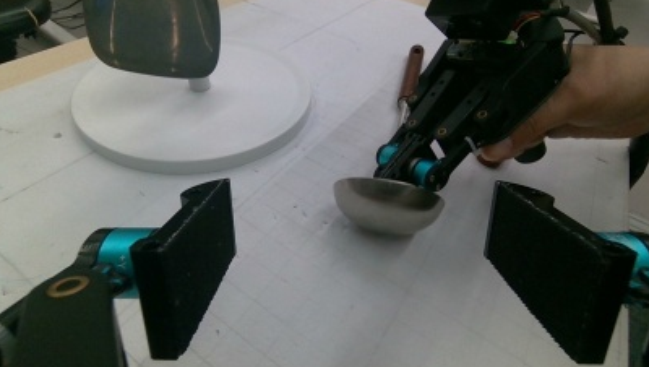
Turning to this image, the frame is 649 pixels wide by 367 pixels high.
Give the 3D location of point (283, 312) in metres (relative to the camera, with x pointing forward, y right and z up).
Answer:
(0.200, -0.024, -0.073)

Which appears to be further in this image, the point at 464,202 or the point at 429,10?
the point at 464,202

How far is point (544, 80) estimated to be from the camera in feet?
0.63

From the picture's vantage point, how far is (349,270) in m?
0.22

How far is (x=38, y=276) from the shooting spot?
0.20 metres

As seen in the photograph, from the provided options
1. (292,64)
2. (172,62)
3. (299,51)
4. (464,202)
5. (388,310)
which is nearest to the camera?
(388,310)

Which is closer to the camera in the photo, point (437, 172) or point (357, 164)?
point (437, 172)

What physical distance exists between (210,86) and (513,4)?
25.3 centimetres

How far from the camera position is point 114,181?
0.838 feet

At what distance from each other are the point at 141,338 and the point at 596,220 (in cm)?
32.8

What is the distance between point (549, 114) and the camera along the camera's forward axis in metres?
0.21

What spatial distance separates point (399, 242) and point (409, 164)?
6.2 centimetres

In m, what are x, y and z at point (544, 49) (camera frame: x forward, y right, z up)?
(0.186, 0.117, 0.072)

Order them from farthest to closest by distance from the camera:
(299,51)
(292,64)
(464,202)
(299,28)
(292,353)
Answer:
1. (299,28)
2. (299,51)
3. (292,64)
4. (464,202)
5. (292,353)

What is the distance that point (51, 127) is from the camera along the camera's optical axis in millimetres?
288

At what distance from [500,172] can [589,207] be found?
2.86 inches

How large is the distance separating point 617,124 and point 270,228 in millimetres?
233

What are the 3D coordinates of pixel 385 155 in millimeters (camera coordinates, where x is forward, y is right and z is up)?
(225, 39, 18)

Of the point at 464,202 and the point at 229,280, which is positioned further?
the point at 464,202

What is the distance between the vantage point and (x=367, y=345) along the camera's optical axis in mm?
192

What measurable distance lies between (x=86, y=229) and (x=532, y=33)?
29.4 cm

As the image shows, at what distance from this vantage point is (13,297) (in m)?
0.19

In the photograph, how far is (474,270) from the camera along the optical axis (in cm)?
23.2
